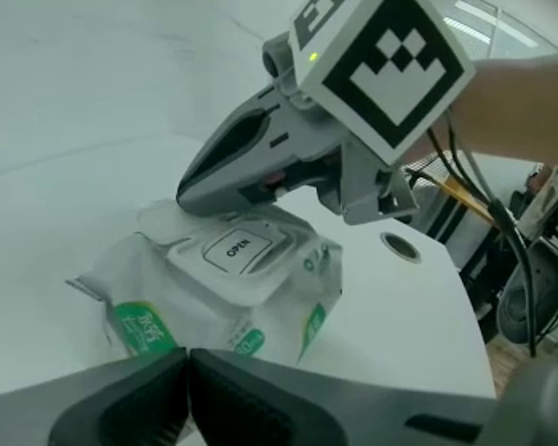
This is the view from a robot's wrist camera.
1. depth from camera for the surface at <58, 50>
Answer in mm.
The camera is 196 mm from the surface at <58, 50>.
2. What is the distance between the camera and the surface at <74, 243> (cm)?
Somewhere near 16.7 cm.
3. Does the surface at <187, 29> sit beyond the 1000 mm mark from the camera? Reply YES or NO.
NO
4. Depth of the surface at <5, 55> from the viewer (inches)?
That's 5.1 in.
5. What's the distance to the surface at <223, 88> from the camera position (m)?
I'd say 0.680 m.
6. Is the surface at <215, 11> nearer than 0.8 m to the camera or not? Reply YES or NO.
YES
